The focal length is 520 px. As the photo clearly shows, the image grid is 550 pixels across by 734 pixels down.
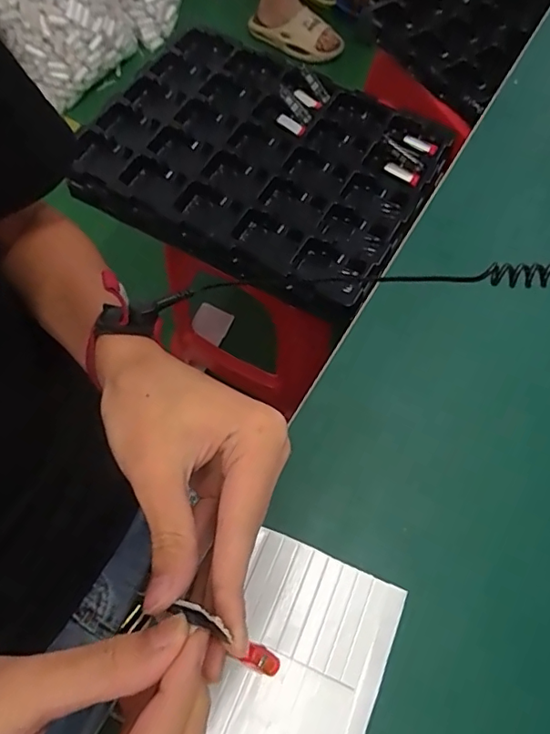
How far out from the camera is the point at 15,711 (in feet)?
0.558

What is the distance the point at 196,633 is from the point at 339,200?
0.567 m

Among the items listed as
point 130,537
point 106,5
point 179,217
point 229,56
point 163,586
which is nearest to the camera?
point 163,586

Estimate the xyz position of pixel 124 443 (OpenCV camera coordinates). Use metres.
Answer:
(-0.067, 0.034, 0.230)

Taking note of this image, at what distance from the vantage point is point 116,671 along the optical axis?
0.176 metres

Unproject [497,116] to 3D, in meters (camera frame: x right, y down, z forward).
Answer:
(0.209, -0.235, 0.488)

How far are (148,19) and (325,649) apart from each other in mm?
1773

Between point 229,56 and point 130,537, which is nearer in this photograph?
point 130,537

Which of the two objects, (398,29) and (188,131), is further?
(398,29)

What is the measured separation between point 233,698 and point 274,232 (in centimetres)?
53.0

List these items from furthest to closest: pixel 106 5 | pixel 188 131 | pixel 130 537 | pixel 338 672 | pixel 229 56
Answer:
pixel 106 5 → pixel 229 56 → pixel 188 131 → pixel 130 537 → pixel 338 672

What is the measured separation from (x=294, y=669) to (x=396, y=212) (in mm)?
574

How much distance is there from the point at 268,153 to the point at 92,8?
0.971m

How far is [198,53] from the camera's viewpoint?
79.4 cm

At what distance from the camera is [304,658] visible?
0.802 ft

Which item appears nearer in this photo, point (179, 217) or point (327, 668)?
point (327, 668)

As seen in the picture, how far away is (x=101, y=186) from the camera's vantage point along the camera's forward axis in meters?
0.656

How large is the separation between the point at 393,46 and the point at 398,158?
25.1cm

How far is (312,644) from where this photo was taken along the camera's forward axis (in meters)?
0.247

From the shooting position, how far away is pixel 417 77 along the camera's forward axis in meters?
0.803

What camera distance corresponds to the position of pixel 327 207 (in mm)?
660

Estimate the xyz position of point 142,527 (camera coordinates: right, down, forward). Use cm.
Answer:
(-11.9, 14.4, 46.7)

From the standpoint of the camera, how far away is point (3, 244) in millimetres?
376
